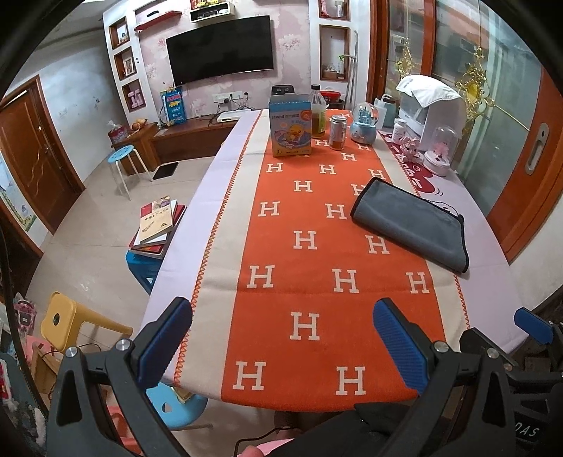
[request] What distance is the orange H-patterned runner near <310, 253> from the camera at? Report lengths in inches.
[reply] 16.2 inches
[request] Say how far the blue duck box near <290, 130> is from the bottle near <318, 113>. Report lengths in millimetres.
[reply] 171 millimetres
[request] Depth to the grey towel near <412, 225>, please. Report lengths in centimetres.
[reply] 42.5 centimetres
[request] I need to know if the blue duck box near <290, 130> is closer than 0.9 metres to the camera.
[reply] Yep
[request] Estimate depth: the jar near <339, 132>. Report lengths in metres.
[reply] 0.613 metres
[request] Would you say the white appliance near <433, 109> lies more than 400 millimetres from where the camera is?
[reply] Yep
